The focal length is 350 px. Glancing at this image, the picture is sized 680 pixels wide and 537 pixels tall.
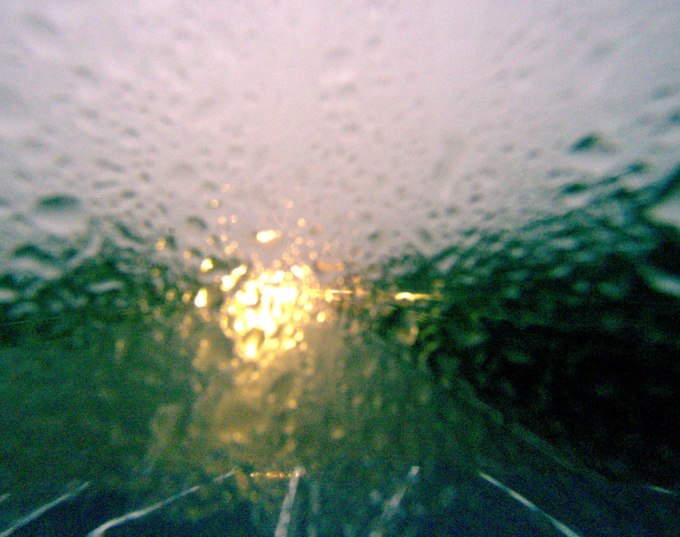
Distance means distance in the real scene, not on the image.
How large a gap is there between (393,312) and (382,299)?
14.0 feet

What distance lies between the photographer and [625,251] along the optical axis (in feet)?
89.6

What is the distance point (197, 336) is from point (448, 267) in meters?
41.9

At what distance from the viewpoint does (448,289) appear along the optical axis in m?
49.8

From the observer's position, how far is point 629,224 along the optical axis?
27125 millimetres

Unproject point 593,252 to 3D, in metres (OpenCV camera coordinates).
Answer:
(19.65, -1.12, 30.56)

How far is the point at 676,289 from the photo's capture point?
22778 mm

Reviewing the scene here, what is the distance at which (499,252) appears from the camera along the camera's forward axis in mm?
38582

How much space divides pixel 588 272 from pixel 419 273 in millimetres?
38031

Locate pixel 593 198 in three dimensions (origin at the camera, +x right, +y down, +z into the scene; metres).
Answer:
(19.84, -5.41, 31.23)

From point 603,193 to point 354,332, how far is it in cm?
2597

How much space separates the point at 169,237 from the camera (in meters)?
31.2

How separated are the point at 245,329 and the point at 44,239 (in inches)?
724

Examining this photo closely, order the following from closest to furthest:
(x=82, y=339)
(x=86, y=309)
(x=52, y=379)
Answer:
(x=52, y=379), (x=82, y=339), (x=86, y=309)

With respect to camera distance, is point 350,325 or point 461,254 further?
point 461,254

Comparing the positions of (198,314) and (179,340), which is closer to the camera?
(179,340)

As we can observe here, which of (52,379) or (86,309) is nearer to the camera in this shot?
(52,379)

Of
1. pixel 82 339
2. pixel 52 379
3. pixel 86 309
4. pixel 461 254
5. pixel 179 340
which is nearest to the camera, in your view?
pixel 52 379

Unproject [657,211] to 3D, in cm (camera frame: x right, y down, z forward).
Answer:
(1997, -347, 2548)

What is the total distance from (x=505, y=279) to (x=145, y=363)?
3748cm

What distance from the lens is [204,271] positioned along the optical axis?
52701mm

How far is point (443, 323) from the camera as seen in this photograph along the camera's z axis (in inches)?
342

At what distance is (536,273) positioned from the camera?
33.2 meters
